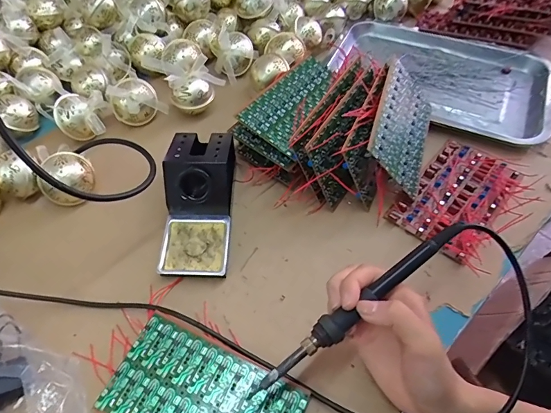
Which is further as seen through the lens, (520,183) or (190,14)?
(190,14)

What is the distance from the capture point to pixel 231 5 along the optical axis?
620 mm

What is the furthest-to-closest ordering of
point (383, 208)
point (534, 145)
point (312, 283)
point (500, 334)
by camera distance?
point (500, 334), point (534, 145), point (383, 208), point (312, 283)

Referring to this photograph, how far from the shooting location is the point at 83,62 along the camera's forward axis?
559 mm

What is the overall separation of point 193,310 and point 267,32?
42.2 centimetres

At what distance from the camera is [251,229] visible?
17.08 inches

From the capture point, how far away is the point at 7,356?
0.321 m

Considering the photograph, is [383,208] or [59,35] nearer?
[383,208]

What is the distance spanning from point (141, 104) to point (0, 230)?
0.229m

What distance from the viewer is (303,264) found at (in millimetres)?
414

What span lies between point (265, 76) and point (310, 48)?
0.113m

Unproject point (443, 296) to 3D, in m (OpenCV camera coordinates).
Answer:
(0.166, 0.090, 0.396)

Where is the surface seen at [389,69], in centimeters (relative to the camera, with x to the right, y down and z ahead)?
(13.3, -16.1, 46.4)

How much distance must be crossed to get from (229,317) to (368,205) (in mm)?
202

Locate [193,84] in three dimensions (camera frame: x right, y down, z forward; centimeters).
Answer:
(-11.0, -16.2, 50.8)

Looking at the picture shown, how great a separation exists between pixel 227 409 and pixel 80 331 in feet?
0.532

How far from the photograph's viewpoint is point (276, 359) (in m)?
0.351

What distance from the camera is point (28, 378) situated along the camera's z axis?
30.8 cm

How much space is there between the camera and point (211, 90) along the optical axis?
0.534 metres

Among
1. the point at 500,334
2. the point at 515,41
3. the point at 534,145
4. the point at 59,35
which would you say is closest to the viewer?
the point at 534,145

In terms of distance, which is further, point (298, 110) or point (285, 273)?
point (298, 110)

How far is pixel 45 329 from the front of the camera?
1.165 feet

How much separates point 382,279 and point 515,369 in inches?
35.52
